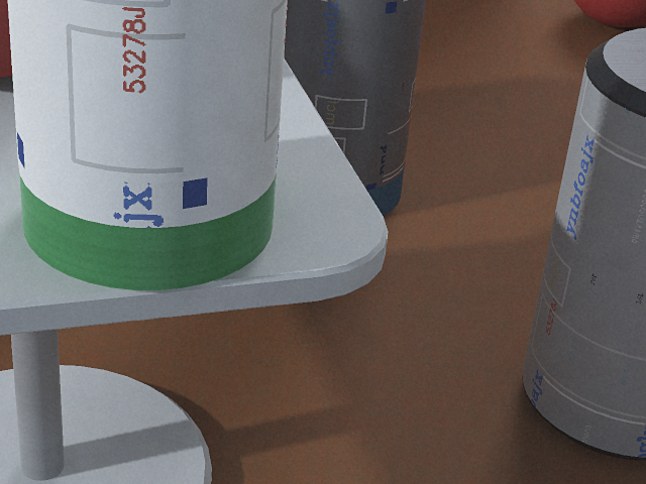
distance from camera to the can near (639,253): 35.1 centimeters.
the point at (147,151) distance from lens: 23.3 centimeters.
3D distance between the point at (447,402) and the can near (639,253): 9.1 centimeters.
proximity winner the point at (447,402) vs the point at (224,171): The point at (224,171).
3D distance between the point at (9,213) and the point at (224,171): 5.8 centimeters.
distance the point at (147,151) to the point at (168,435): 16.0 centimeters.
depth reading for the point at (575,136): 36.3 centimeters.
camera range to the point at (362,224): 27.8 centimeters.
